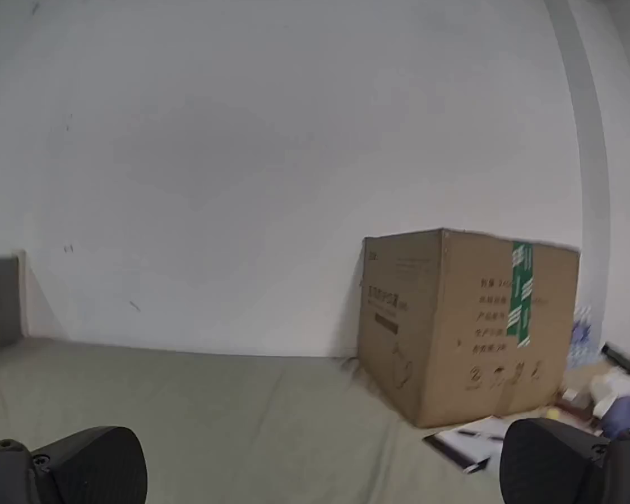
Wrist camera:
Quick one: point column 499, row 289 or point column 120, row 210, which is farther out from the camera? point column 120, row 210
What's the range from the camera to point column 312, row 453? 56.5 cm
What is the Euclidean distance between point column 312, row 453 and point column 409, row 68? 156.6 cm
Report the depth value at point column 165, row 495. 37.7 cm
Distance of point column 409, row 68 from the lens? 132.9 cm
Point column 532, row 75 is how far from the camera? 145.9 cm
